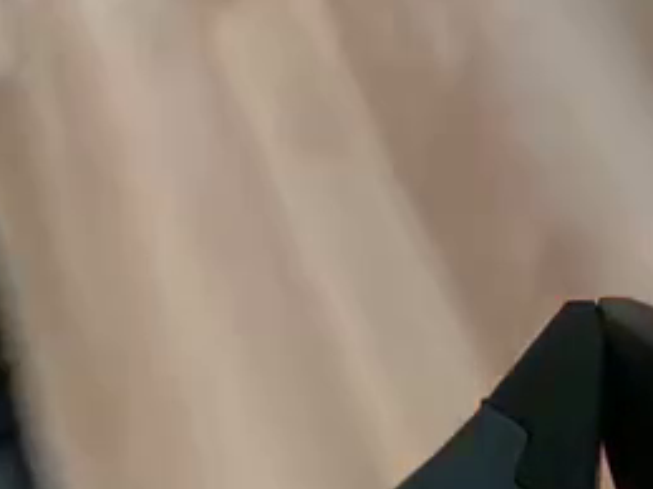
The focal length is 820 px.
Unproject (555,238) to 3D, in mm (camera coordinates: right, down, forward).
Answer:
(83, -2, 288)

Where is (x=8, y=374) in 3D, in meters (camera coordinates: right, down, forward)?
(-0.137, 0.057, 0.411)

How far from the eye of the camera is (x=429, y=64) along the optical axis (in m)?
0.32

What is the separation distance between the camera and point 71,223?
40.0 cm

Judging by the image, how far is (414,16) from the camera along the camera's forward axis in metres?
0.32

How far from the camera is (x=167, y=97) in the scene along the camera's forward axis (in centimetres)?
38.0

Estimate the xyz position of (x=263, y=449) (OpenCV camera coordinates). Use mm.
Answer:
(-22, 81, 342)

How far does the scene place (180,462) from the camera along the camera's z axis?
361mm

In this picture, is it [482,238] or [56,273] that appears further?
[56,273]

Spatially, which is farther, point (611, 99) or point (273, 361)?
point (273, 361)

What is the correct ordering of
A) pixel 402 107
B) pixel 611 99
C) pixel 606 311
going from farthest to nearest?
pixel 402 107 → pixel 611 99 → pixel 606 311

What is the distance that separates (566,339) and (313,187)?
0.843 ft

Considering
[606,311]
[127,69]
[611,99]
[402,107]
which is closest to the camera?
[606,311]

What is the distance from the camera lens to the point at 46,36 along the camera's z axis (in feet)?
1.37

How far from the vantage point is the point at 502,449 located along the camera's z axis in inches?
2.54

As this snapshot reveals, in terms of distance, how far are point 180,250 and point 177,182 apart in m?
0.03

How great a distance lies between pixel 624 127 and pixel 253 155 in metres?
0.16

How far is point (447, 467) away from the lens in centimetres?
6.3

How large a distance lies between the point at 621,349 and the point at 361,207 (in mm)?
245

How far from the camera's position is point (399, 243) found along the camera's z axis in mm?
319

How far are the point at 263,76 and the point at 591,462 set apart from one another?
310 mm

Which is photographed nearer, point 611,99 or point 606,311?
point 606,311
